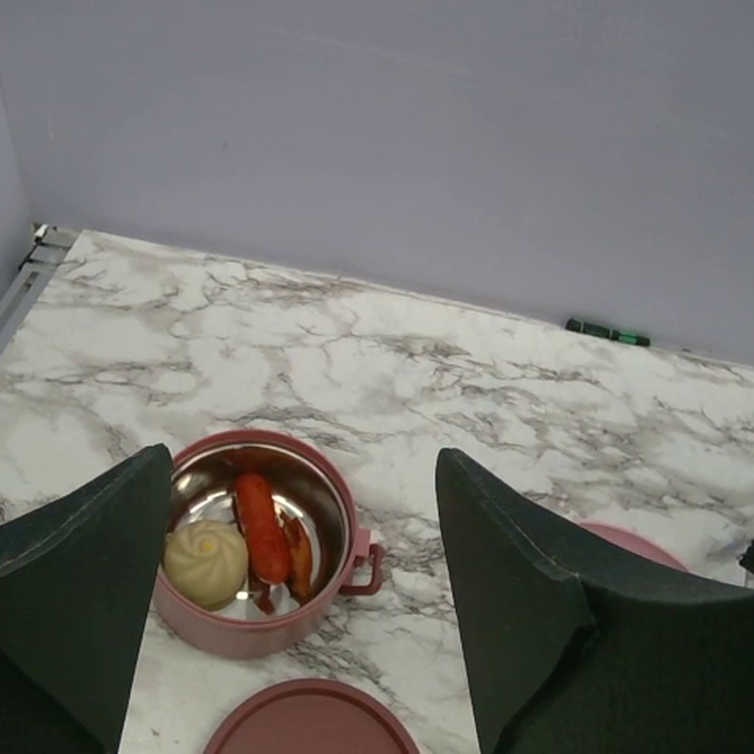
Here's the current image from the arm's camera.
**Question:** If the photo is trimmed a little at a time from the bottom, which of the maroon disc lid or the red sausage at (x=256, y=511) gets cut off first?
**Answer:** the maroon disc lid

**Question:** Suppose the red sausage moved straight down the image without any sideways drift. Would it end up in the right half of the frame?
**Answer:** no

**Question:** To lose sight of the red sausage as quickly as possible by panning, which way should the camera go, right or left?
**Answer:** right

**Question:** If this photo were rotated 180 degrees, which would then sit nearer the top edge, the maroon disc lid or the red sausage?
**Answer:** the maroon disc lid

